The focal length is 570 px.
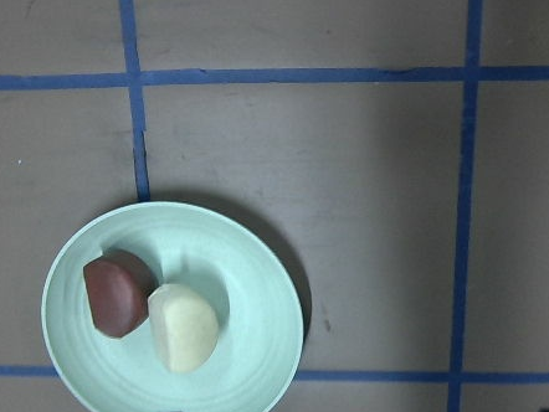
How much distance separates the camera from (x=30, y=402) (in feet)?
1.654

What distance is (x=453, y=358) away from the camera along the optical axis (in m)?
0.451

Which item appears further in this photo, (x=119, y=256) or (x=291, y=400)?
(x=291, y=400)

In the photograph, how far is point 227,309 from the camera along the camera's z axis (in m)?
0.459

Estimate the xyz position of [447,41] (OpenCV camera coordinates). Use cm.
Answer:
(12.1, -11.5, 39.7)

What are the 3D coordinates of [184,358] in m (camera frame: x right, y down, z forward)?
(-0.065, 0.111, 0.423)

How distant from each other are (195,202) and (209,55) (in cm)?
11.0

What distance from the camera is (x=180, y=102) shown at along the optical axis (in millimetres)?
429

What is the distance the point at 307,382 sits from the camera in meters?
0.471

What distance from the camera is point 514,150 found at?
40.8cm

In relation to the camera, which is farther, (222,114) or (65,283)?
(65,283)

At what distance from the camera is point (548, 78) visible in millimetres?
394

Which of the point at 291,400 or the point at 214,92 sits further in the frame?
the point at 291,400

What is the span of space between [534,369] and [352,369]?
14.6 cm

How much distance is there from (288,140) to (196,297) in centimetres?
13.4

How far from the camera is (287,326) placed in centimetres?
44.3

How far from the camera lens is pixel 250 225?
445 millimetres

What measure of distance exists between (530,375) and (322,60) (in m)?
0.298

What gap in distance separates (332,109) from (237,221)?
0.112 m

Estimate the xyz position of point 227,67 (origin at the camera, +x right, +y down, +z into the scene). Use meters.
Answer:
(-0.033, -0.100, 0.419)

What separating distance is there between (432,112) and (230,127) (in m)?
0.148
